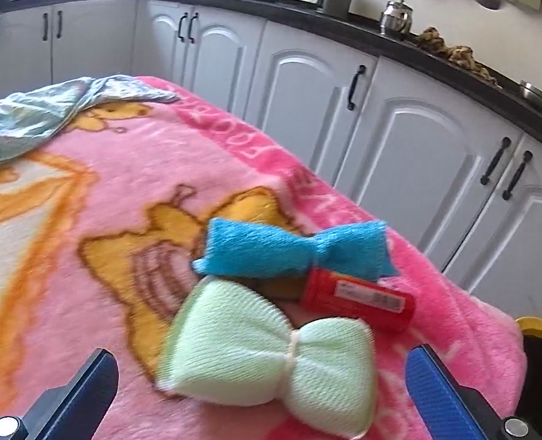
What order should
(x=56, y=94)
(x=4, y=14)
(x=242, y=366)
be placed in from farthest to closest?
(x=4, y=14), (x=56, y=94), (x=242, y=366)

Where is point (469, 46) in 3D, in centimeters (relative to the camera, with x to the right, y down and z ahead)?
(73.3, -66.0, 104.6)

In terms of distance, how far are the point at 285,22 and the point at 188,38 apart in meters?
0.498

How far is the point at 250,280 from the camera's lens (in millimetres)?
263

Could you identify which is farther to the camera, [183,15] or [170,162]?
[183,15]

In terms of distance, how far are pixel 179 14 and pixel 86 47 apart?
478mm

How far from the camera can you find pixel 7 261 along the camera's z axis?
9.12 inches

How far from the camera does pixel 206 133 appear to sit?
484 millimetres

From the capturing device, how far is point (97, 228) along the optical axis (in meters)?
0.287

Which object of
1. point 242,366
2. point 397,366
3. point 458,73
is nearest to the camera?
point 242,366

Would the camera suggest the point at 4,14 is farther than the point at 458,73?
Yes

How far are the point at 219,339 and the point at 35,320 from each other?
5.31 inches

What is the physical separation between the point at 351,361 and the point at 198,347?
0.308ft

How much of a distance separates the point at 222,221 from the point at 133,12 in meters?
1.635

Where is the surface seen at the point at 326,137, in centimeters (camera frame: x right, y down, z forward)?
(16.0, -23.8, 98.7)

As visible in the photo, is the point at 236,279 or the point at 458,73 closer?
the point at 236,279

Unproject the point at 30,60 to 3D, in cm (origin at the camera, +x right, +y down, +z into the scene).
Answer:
(-100.2, -71.7, 114.1)

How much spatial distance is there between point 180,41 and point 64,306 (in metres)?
1.342

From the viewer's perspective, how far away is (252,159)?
44.1 centimetres

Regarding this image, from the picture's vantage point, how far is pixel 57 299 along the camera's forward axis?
0.719 ft

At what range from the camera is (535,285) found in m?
0.670

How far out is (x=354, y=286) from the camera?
0.844 ft

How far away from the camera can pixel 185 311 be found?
216 millimetres
